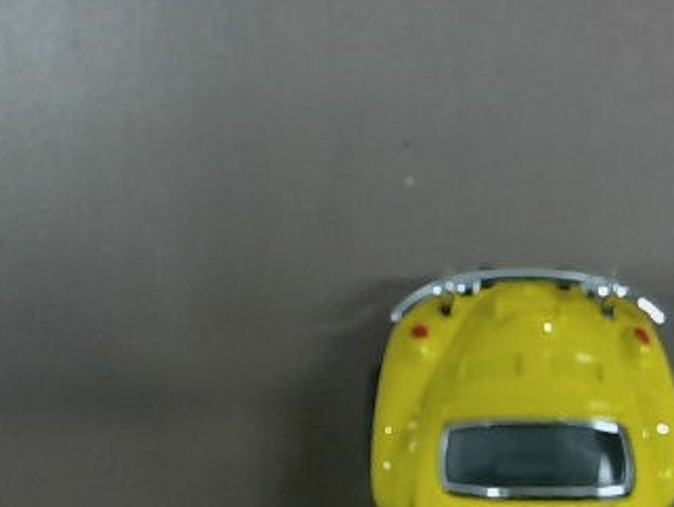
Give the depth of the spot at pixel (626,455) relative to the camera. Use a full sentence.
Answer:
In this image, the depth of the spot at pixel (626,455) is roughly 0.129m.
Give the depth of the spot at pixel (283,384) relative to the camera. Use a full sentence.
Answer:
In this image, the depth of the spot at pixel (283,384) is roughly 0.184m.
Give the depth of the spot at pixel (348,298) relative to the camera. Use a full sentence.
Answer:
In this image, the depth of the spot at pixel (348,298) is roughly 0.180m.
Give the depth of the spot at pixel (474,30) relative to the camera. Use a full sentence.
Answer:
In this image, the depth of the spot at pixel (474,30) is roughly 0.168m.
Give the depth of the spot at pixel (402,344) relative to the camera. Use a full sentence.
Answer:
In this image, the depth of the spot at pixel (402,344) is roughly 0.141m.
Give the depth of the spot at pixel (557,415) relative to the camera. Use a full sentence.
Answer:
In this image, the depth of the spot at pixel (557,415) is roughly 0.130m.
